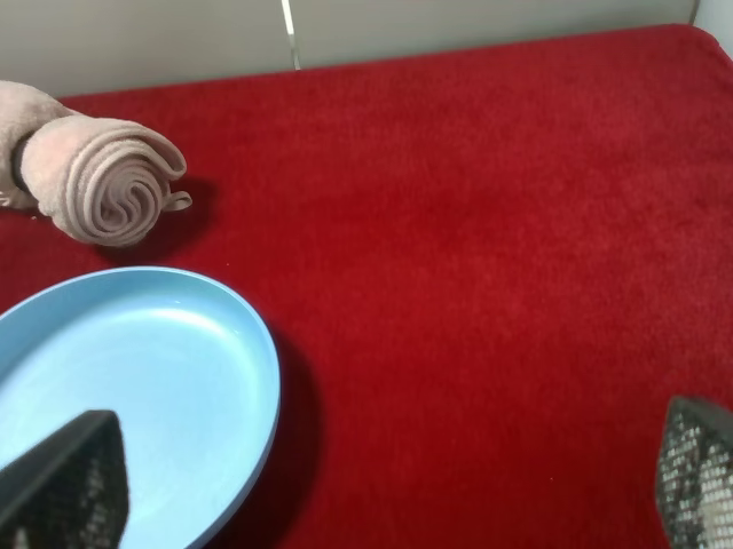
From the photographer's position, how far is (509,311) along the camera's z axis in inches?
17.95

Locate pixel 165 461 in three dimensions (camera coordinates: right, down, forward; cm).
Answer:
(-11.6, 10.6, 39.9)

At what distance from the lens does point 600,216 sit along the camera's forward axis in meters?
0.506

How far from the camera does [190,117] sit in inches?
24.19

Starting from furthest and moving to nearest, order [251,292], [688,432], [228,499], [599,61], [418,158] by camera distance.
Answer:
[599,61] > [418,158] > [251,292] > [228,499] > [688,432]

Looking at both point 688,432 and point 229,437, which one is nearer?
point 688,432

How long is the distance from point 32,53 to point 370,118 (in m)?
0.309

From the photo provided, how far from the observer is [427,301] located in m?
0.466

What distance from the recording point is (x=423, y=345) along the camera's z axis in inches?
17.45

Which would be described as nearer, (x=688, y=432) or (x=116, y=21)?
(x=688, y=432)

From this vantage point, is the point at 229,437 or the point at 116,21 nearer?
the point at 229,437

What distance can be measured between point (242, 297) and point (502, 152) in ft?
0.821

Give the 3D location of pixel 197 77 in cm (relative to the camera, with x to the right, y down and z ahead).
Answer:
(-16.2, -18.8, 66.4)

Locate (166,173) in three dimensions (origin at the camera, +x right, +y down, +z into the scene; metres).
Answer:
(-0.149, -0.075, 0.515)

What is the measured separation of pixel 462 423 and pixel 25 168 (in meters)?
0.337

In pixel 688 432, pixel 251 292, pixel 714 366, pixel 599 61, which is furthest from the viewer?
pixel 599 61

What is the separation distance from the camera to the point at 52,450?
9.3 centimetres

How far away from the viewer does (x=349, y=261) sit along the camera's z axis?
0.494 m

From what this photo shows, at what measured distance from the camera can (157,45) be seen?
63.6 centimetres

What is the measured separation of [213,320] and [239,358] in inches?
1.38

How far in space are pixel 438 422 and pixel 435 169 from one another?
22.2 centimetres

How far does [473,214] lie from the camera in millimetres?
516

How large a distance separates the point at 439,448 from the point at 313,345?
10.6 centimetres
